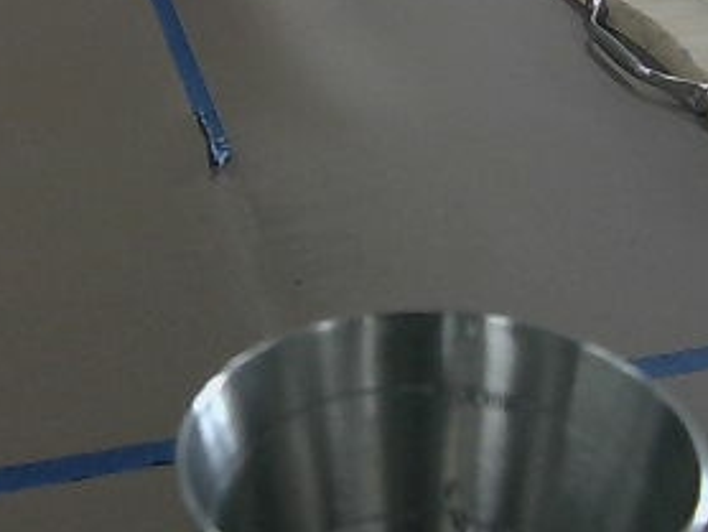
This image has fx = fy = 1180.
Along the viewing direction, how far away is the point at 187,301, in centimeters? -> Maybe 40.1 centimeters.
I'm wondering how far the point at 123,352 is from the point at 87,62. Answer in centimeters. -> Best guess: 21.5 centimeters.
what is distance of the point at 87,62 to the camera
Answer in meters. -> It's about 0.548 meters away.
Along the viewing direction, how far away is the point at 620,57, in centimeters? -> Somewhere near 54.3 centimeters.
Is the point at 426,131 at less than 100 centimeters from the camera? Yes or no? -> Yes.
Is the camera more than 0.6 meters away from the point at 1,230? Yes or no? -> No.
